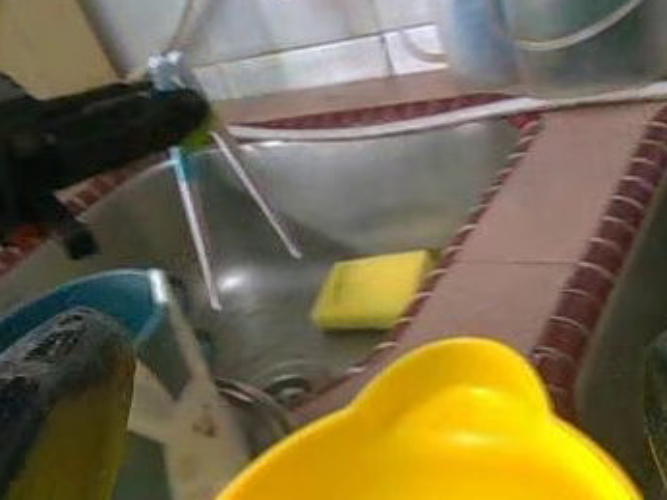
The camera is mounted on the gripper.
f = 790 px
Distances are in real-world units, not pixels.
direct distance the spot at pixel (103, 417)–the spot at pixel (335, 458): 13.2 cm
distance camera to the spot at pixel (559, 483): 18.6 cm
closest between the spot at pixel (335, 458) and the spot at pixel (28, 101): The spot at pixel (335, 458)
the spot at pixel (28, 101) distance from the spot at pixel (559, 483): 22.1 cm
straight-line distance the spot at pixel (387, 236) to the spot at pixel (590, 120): 22.6 cm
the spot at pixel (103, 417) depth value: 8.7 cm
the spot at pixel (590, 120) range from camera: 46.6 cm
